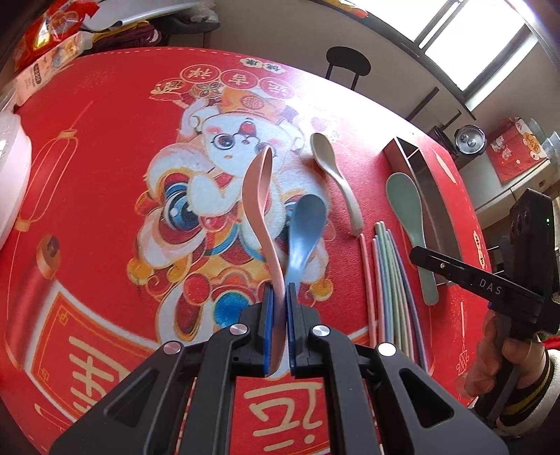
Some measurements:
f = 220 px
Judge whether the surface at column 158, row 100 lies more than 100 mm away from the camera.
yes
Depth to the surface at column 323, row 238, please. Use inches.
9.2 in
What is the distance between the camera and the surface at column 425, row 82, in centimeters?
87.4 cm
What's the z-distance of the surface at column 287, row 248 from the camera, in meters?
0.213 m
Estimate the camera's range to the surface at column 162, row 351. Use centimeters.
6.0 cm
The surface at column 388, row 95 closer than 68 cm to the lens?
no
